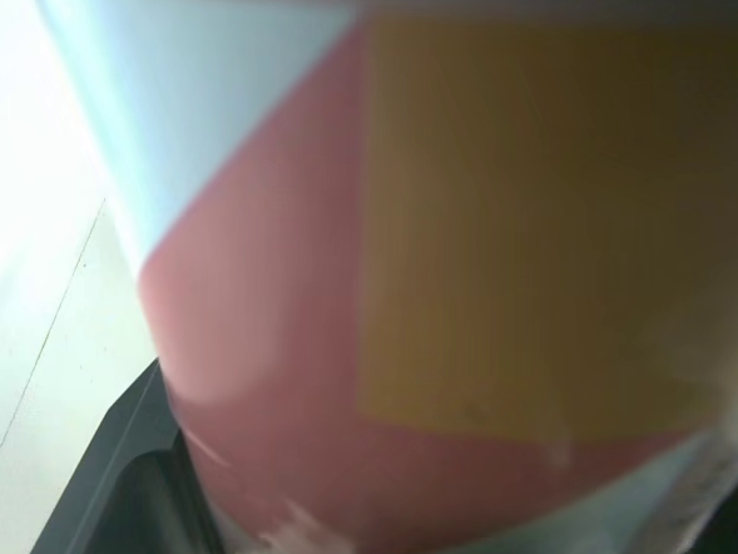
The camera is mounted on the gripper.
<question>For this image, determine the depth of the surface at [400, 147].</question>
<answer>It's roughly 51 mm from the lens.</answer>
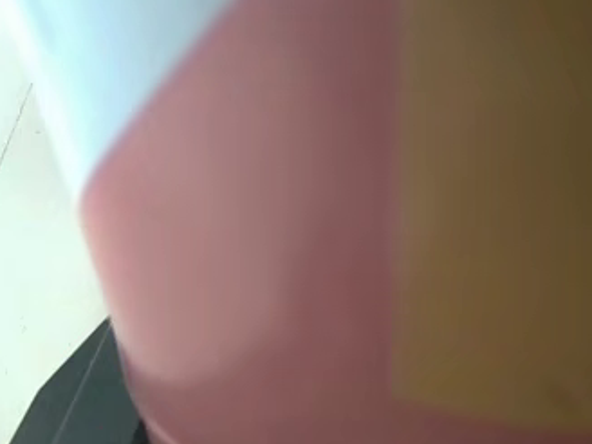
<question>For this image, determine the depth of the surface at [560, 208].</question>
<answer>It's roughly 46 mm from the lens.</answer>
